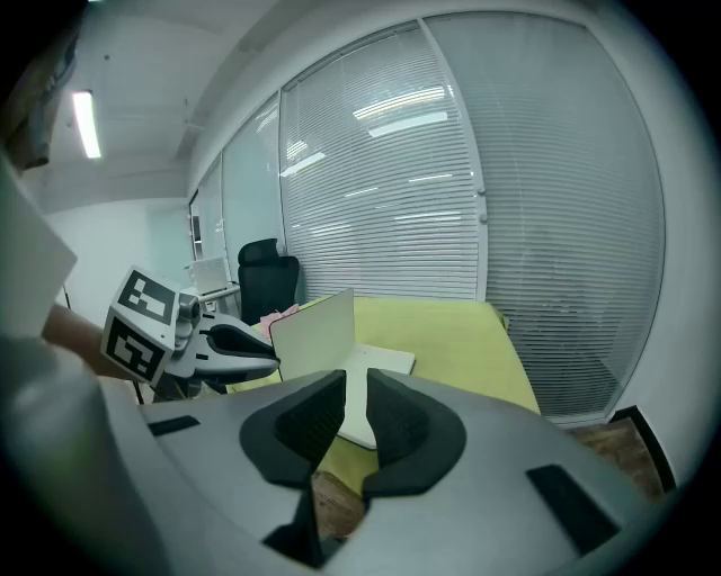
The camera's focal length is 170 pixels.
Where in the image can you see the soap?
not in the image
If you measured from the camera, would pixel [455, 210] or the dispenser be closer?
not in frame
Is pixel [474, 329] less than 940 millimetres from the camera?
yes
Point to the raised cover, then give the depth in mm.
[317, 334], 265 millimetres
